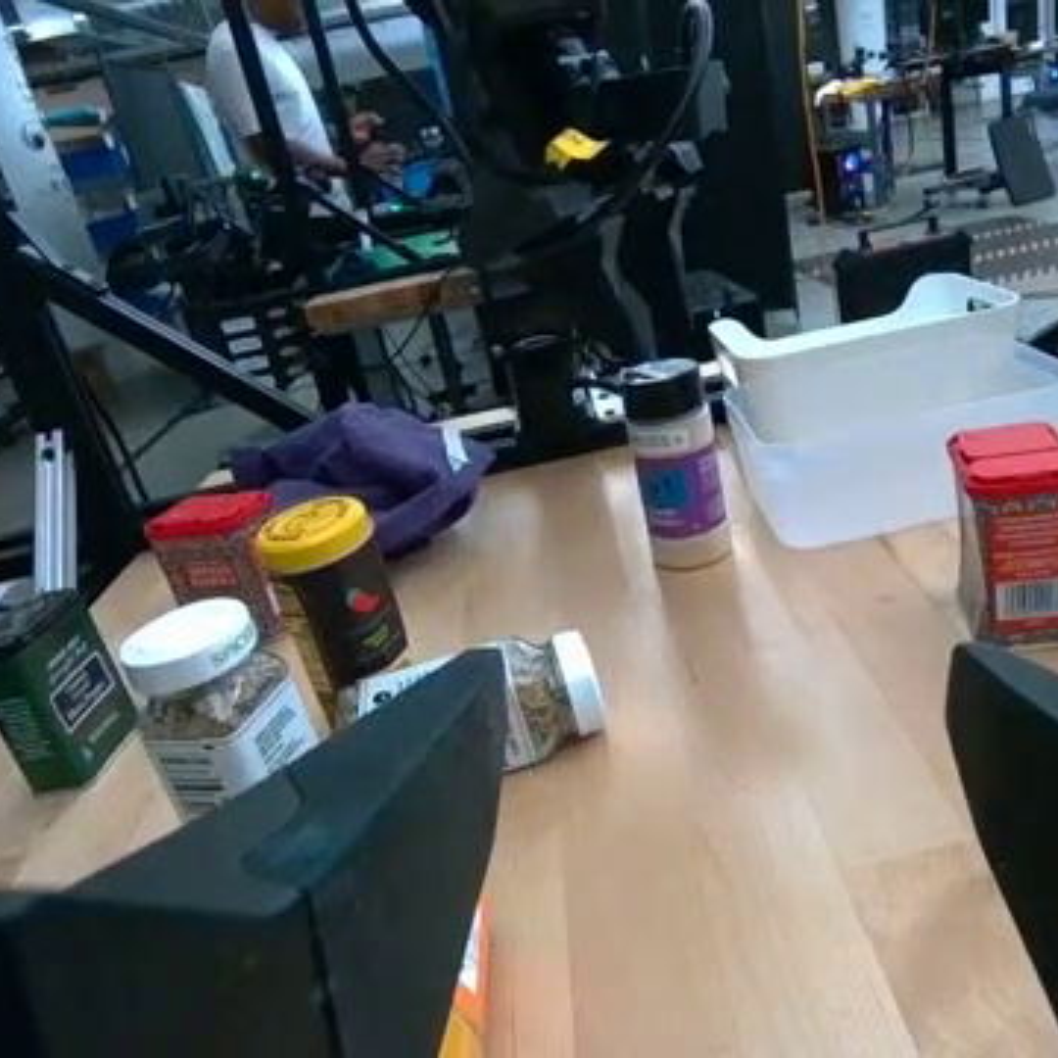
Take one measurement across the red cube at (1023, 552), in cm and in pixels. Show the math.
True size: about 9.8 cm
Edge pixels: (1014, 425), (1031, 645)
Size in pixels = sqrt((1031 - 1014)^2 + (645 - 425)^2) = 221 px
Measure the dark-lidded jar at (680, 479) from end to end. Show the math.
True size: about 11.9 cm
Edge pixels: (656, 364), (699, 565)
Size in pixels = sqrt((699 - 656)^2 + (565 - 364)^2) = 206 px
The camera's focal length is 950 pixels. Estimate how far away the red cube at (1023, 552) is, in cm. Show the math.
Depth = focal length * true size / size in pixels = 950 * 9.8 / 221 = 42.1 cm
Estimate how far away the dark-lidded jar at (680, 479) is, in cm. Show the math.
Depth = focal length * true size / size in pixels = 950 * 11.9 / 206 = 54.9 cm
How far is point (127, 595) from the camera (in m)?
0.67
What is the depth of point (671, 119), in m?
0.45
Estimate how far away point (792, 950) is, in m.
0.30
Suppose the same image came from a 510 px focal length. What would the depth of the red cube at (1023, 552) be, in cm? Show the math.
Depth = focal length * true size / size in pixels = 510 * 9.8 / 221 = 22.6 cm
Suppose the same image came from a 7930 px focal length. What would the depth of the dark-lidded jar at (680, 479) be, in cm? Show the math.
Depth = focal length * true size / size in pixels = 7930 * 11.9 / 206 = 458.1 cm
